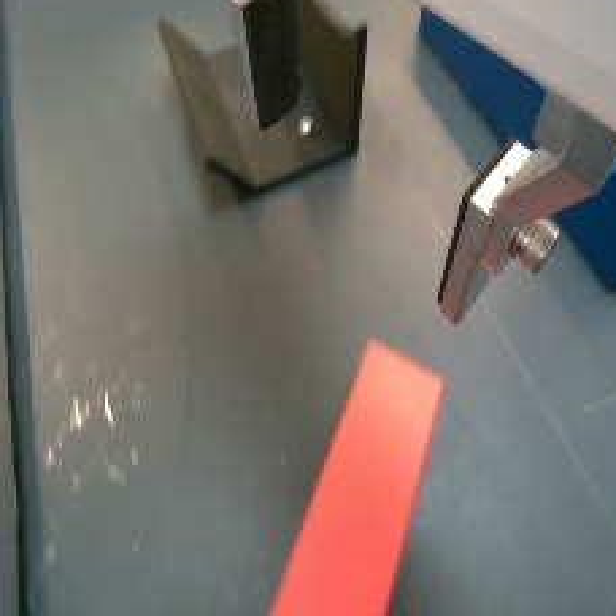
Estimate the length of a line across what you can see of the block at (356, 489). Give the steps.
True size ≈ 4.0 cm
Opposite edges: (319, 476), (411, 508)
Apparent size = √((411 − 319)² + (508 − 476)²) = 97 px
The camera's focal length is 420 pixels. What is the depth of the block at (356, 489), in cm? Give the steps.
Distance from the camera = focal length × true size ÷ apparent size = 420 × 4.0 ÷ 97 = 17.3 cm
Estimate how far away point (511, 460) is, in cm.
21.2
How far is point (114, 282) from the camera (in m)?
0.248
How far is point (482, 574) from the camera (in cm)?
18.9
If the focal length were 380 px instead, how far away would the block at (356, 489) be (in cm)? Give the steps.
Distance from the camera = focal length × true size ÷ apparent size = 380 × 4.0 ÷ 97 = 15.7 cm
